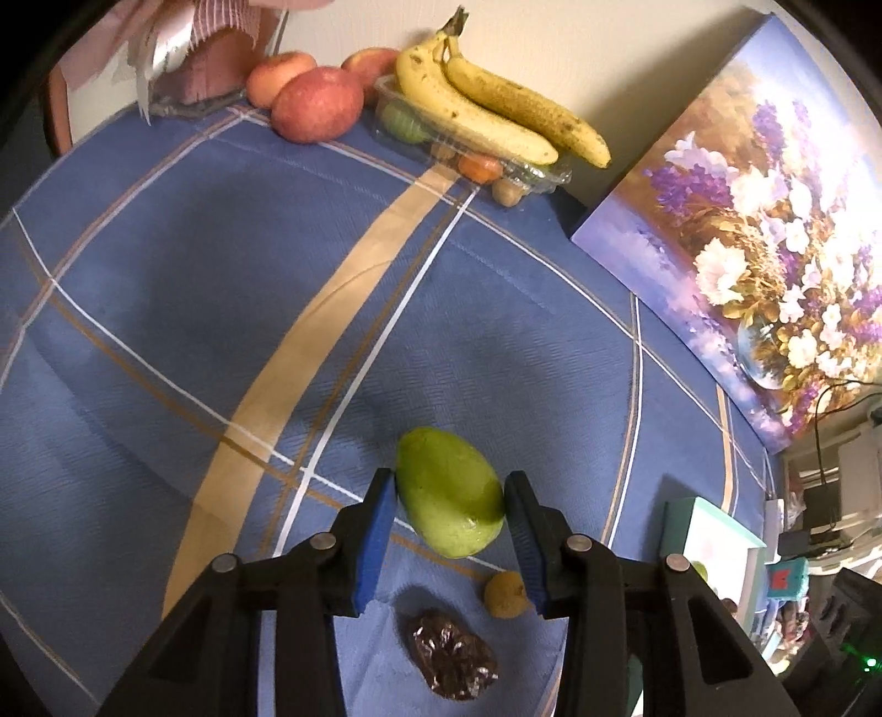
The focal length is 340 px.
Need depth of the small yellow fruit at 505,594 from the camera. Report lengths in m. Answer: 0.145 m.
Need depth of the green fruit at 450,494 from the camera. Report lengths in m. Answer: 0.106 m.
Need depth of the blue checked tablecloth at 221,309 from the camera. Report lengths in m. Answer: 0.148 m.
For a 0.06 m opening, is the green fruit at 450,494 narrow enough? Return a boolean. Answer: True
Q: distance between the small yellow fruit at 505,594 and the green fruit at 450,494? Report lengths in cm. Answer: 8.5 cm.
